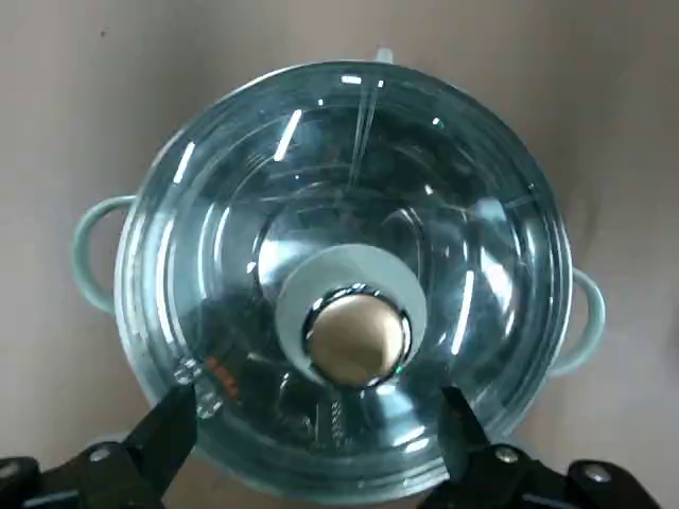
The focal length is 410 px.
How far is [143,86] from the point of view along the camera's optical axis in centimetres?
32.1

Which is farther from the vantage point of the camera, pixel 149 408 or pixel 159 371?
pixel 149 408

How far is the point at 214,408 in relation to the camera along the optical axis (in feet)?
0.762

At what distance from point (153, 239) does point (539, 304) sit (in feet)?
0.695

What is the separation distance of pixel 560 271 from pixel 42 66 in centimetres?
39.5

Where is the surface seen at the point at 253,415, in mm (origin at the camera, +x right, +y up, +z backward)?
(-51, -90, -239)

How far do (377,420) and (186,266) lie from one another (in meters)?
0.140

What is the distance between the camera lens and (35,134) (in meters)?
0.322

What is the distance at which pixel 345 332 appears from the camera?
161 mm

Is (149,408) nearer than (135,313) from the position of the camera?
No

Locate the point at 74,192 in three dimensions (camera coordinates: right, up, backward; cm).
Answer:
(-21.5, 5.5, -33.0)

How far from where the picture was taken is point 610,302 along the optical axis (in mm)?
367

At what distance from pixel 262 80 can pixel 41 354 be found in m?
0.312

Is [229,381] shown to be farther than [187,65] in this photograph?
No

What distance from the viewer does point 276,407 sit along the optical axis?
24.1cm

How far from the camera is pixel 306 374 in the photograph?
0.576ft

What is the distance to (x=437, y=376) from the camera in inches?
9.30
